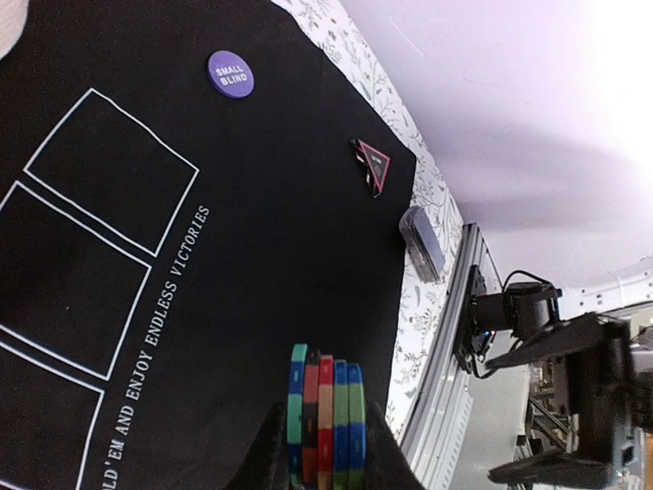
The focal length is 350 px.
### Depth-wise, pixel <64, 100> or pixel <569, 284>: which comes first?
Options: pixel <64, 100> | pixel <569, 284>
pixel <64, 100>

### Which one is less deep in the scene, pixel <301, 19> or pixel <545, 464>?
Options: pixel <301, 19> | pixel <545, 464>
pixel <545, 464>

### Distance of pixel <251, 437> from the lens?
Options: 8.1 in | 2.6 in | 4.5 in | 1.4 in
8.1 in

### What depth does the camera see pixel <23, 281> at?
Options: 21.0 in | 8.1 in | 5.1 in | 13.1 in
5.1 in

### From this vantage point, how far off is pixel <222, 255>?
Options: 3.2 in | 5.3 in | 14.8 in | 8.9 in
8.9 in

